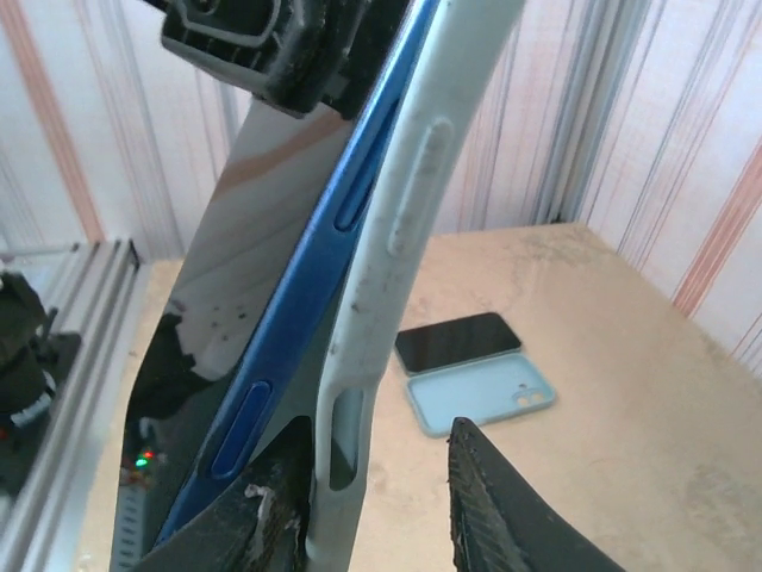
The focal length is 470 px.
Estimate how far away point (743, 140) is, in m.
0.524
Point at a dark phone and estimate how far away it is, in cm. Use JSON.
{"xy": [443, 344], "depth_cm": 55.2}
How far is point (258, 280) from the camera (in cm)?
10.5
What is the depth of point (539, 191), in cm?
83.3
